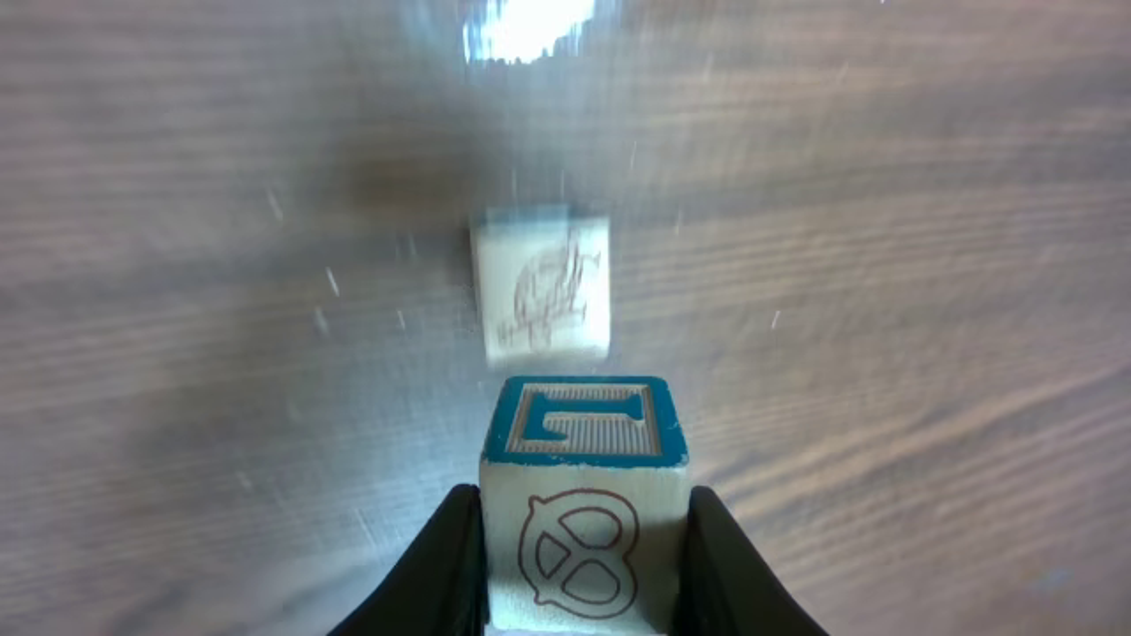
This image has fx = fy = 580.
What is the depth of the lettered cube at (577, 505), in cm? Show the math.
Actual span: about 2.9 cm
Edge pixels: (483, 505), (686, 505)
Span in the image = 686 - 483 = 203 px
Distance from the camera = focal length * actual span / span in the image = 580 * 2.9 / 203 = 8.3 cm
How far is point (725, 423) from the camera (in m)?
0.19
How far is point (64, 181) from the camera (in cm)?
12.9
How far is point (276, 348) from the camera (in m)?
0.15
